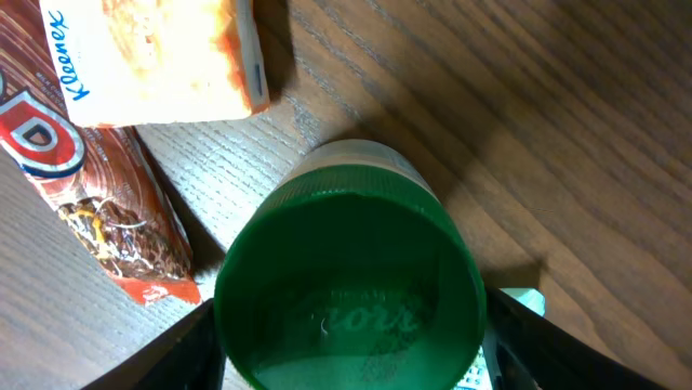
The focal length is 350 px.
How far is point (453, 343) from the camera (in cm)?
8.4
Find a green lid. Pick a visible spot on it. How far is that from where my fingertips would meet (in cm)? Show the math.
Where the fingertips would meet: at (342, 322), depth ≈ 9.5 cm
Green lid: at (348, 293), depth ≈ 8.5 cm
Ahead = object depth - fingertip depth = 8.5 - 9.5 = -1.0 cm
Right of the fingertips ≈ 0.2 cm
Down from the fingertips ≈ -1.1 cm
Total distance = √(ahead² + right² + down²) = √((-1.0)² + 0.2² + (-1.1)²) = 1.5 cm
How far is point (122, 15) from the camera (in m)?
0.11
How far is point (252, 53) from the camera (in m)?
0.13
